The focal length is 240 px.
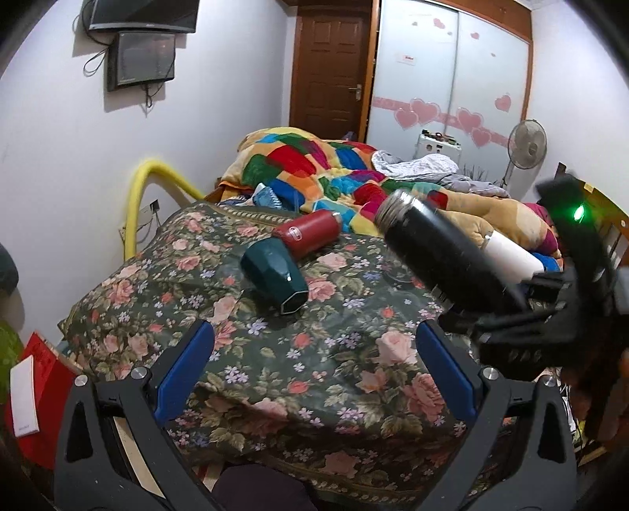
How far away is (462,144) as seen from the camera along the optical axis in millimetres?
1730

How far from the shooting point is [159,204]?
3.901ft

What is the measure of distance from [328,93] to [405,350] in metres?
2.81

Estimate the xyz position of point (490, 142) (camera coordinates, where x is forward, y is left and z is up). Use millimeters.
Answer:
(1608, -1612, 1022)

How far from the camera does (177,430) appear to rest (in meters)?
0.21

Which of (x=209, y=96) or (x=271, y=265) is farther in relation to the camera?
(x=209, y=96)

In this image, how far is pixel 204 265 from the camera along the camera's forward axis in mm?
408

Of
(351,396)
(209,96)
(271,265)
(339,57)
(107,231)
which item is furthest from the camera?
(339,57)

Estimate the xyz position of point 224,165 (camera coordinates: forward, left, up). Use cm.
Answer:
(175.9, 73.0, 70.8)

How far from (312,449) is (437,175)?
969 mm

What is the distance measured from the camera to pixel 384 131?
6.297ft

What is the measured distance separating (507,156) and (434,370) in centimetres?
251.9

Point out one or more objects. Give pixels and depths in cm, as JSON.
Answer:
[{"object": "red flask", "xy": [309, 234], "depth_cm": 37.8}, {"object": "floral tablecloth", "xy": [275, 354], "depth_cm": 26.7}, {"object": "colourful quilt", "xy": [334, 173], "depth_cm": 93.7}, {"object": "dark green cup", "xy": [275, 275], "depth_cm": 28.9}, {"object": "white cup", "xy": [511, 260], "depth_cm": 31.4}]

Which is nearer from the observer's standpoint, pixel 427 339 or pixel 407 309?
pixel 427 339

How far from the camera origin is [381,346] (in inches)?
10.94

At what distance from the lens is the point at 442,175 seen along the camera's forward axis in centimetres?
82.1

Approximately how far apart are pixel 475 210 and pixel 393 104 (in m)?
1.59

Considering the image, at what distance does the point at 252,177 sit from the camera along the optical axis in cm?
77.5
